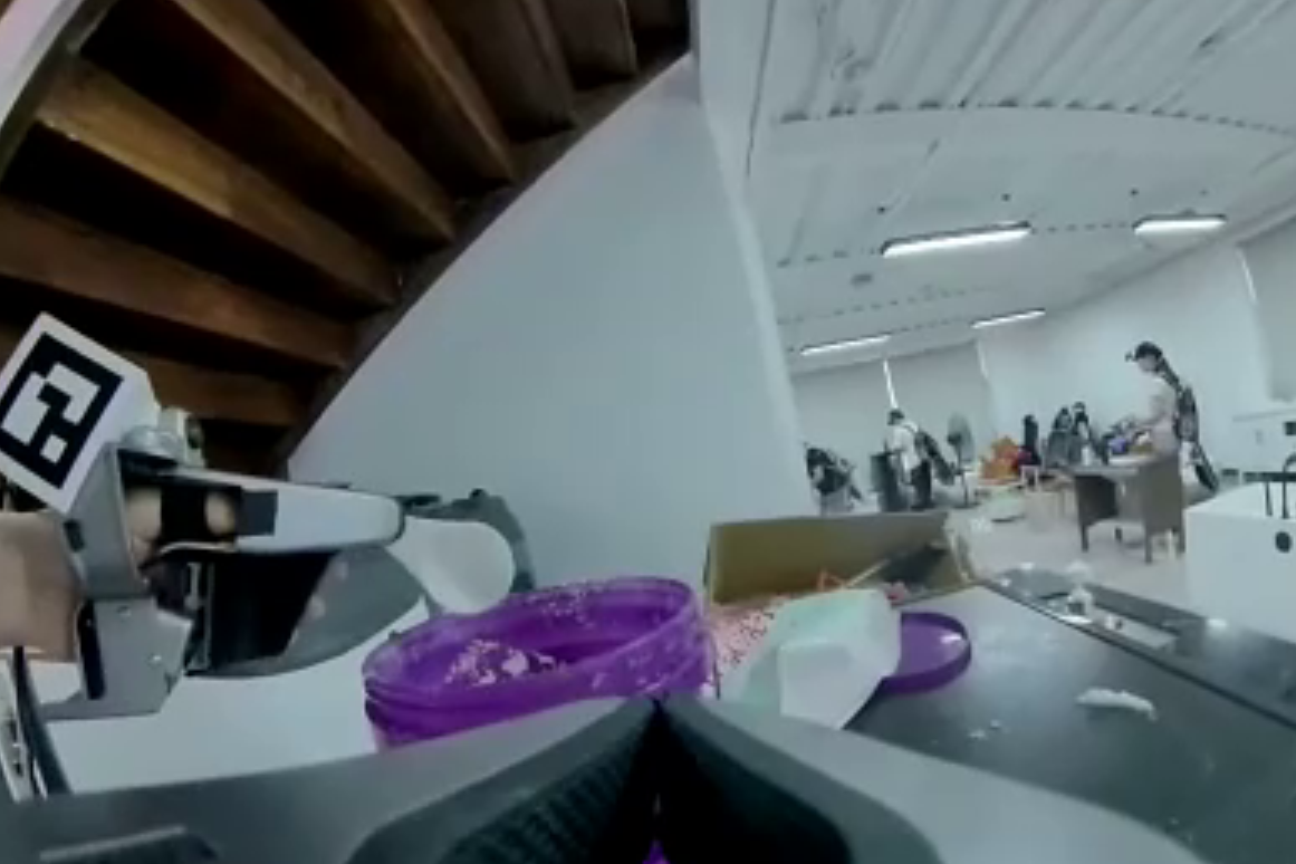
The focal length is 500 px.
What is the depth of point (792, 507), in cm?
160.4
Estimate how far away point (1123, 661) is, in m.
0.311
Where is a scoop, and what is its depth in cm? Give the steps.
Location: (460, 560)
Edge pixels: (400, 564), (514, 564)
Apparent size = 514 − 400 = 114 px
True size ≈ 5.9 cm
Distance = focal length × true size ÷ apparent size = 500 × 5.9 ÷ 114 = 25.9 cm
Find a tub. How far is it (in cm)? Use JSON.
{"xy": [537, 654], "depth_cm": 28.9}
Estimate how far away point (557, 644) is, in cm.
29.9
